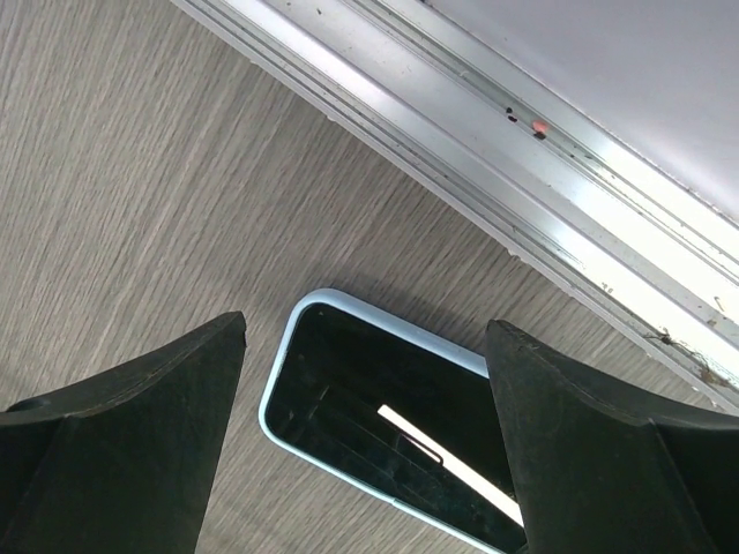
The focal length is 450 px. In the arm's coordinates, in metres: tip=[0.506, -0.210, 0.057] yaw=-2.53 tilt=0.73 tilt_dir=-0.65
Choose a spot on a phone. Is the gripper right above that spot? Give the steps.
Phone: pixel (373, 398)
Going straight down, the gripper lands at: (384, 307)
Error right in the picture: about -0.003 m
Error up in the picture: about -0.038 m
Picture right, in the arm's axes = (cos(yaw), sin(yaw)) = (cos(-2.53), sin(-2.53)) = (-0.819, -0.574)
Picture up, in the arm's axes = (-sin(yaw), cos(yaw)) = (0.574, -0.819)
Move = error right * picture right + error up * picture up = -0.003 * (-0.819, -0.574) + (-0.038) * (0.574, -0.819) = (-0.019, 0.033) m
Target = tip + move = (0.506, -0.210) + (-0.019, 0.033) = (0.487, -0.177) m
Distance to move = sqrt((-0.019)^2 + 0.033^2) = 0.038 m
Lined up (within 0.02 m)? 0.038 >= 0.02, so no
